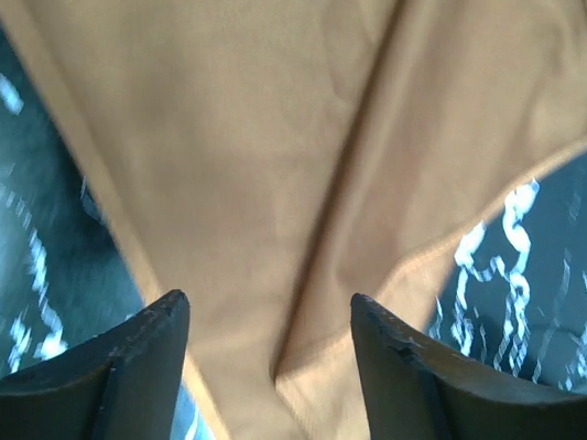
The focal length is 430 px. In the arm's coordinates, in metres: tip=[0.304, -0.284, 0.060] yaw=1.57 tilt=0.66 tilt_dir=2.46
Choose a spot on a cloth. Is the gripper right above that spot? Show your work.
Cloth: pixel (292, 145)
Spot straight below the gripper: (227, 257)
Error right in the picture ≈ 0.030 m
Error up in the picture ≈ 0.047 m
Picture right, in the arm's axes = (cos(yaw), sin(yaw)) = (cos(1.57), sin(1.57)) = (0.001, 1.000)
Picture up, in the arm's axes = (-sin(yaw), cos(yaw)) = (-1.000, 0.001)
Move = error right × picture right + error up × picture up = 0.030 × (0.001, 1.000) + 0.047 × (-1.000, 0.001) = (-0.047, 0.030) m
New position = tip + move = (0.304, -0.284) + (-0.047, 0.030) = (0.257, -0.254) m
Length of the move = √((-0.047)² + 0.030²) = 0.056 m
Lined up (within 0.02 m)? 0.056 ≥ 0.02, so no
